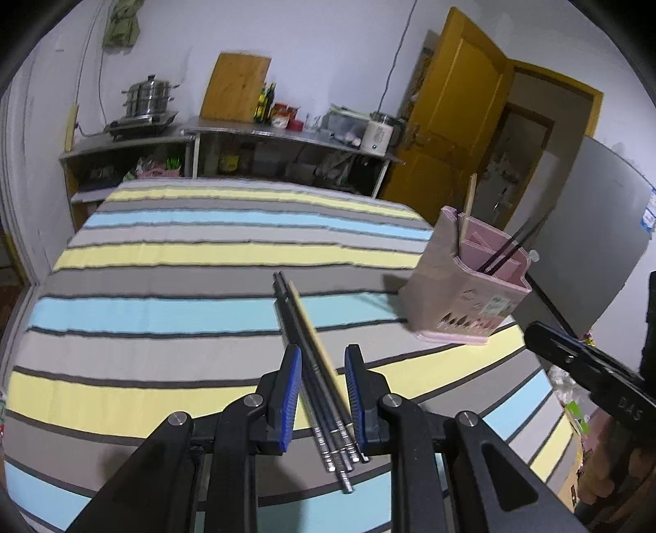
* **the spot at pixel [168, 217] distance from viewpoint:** 33.6 centimeters
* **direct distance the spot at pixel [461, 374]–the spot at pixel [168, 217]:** 47.5 centimeters
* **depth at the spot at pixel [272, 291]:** 28.7 centimeters
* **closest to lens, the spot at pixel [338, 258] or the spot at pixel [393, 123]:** The spot at pixel [338, 258]
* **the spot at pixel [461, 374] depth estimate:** 26.2 centimeters
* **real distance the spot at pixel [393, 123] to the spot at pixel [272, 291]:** 128.2 centimeters
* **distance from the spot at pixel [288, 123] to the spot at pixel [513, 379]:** 150.8 centimeters
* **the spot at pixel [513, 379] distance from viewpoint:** 27.4 centimeters
